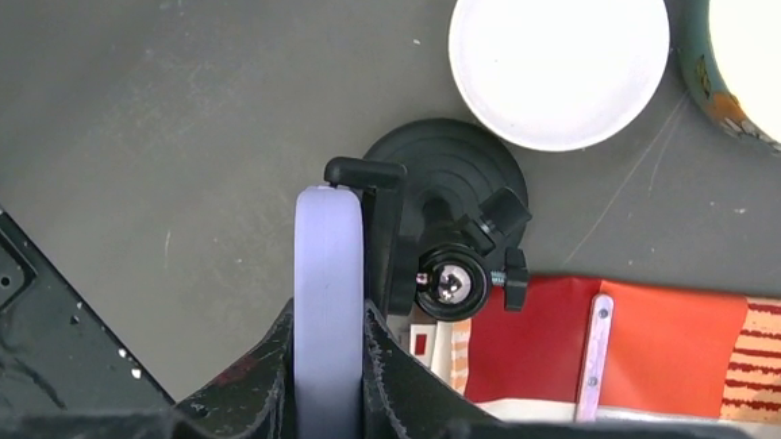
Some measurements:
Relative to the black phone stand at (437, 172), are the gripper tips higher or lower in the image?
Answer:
The gripper tips are lower in the image.
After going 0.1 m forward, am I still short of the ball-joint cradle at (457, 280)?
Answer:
no
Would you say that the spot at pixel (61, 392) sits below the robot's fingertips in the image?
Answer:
Yes.
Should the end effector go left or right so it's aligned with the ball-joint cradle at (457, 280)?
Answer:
right
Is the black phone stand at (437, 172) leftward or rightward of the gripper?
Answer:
The black phone stand at (437, 172)? right.
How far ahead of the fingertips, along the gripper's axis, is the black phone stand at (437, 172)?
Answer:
16.2 cm forward.
